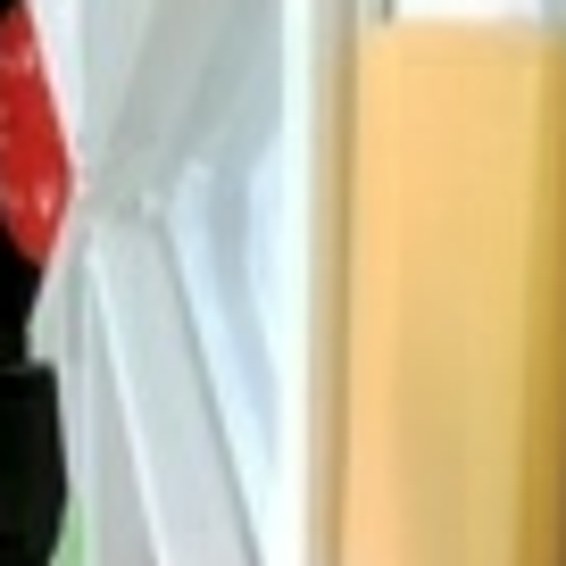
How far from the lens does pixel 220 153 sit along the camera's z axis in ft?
0.588

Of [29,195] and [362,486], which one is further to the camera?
[29,195]

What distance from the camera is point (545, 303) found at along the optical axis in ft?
0.223

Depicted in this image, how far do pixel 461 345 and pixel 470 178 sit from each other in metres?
0.011

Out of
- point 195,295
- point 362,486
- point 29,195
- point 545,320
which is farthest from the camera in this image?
point 29,195

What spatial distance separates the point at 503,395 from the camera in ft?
0.237

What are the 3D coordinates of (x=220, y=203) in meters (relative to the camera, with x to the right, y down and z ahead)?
(-0.009, -0.011, 0.184)

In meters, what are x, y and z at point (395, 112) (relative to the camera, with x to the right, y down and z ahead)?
(0.010, -0.014, 0.107)

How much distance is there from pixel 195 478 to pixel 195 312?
30 millimetres

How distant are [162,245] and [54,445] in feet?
1.735

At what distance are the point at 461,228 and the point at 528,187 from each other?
0.015 meters

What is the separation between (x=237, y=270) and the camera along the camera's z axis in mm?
184

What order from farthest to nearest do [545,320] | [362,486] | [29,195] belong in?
[29,195], [362,486], [545,320]

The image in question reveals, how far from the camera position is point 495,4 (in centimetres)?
9.3

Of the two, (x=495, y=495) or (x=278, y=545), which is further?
(x=278, y=545)

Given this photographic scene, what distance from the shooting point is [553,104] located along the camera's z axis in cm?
6.6

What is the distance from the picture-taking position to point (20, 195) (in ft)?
1.059

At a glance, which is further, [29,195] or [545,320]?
[29,195]

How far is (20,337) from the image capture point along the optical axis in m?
0.688

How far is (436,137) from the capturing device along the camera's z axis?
0.296 ft

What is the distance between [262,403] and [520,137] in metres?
0.104

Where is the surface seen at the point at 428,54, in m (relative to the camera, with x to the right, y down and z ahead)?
(0.011, -0.017, 0.094)
